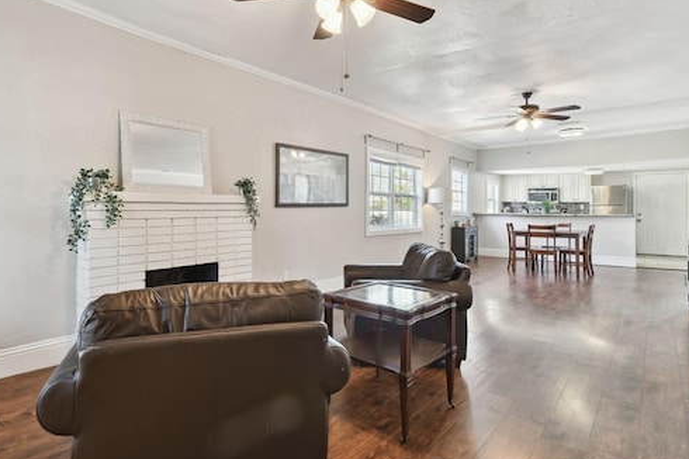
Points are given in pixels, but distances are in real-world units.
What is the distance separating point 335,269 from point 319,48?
2855 millimetres

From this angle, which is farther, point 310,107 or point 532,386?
point 310,107

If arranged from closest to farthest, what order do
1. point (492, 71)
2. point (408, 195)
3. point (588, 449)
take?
point (588, 449) < point (492, 71) < point (408, 195)

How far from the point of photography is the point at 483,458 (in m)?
1.99

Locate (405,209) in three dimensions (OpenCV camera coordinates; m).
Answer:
(1.06, -0.38, 7.07)

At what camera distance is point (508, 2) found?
9.52ft

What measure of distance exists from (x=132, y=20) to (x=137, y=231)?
68.3 inches

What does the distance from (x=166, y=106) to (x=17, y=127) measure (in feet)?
3.79

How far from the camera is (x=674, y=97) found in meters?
5.50

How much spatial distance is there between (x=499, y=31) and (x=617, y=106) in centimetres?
364

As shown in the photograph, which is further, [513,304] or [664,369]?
[513,304]

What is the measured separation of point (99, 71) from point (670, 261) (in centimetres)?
1059

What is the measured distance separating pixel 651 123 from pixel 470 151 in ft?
10.9

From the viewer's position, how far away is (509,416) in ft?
7.80

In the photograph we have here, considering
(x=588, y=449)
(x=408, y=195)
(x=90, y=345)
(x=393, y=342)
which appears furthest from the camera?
(x=408, y=195)

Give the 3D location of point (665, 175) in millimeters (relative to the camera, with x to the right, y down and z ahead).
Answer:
(7116, -1247, 9210)

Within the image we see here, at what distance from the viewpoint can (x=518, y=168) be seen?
30.4 ft

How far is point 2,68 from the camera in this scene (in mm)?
2495

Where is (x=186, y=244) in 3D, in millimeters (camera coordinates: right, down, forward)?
(-1404, 123, 3389)

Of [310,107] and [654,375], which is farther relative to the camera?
[310,107]

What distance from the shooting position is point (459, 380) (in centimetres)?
285

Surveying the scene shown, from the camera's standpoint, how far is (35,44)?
2.63 metres

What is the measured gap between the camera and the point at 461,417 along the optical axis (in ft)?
7.72
